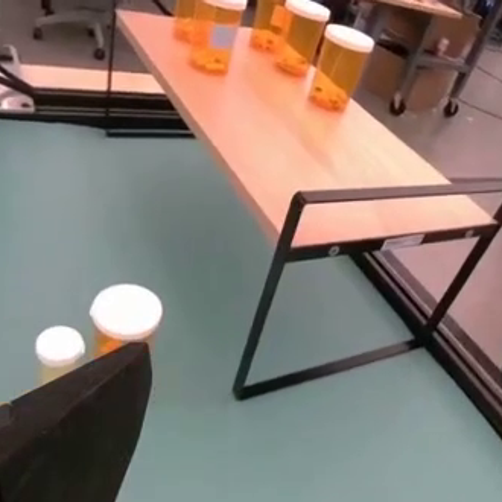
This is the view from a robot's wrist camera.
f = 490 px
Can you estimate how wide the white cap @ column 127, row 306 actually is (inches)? 1.7
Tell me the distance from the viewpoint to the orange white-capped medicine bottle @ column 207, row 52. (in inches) 18.0
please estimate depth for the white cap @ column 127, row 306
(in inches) 12.8
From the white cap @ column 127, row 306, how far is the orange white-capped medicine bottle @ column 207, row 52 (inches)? 10.5
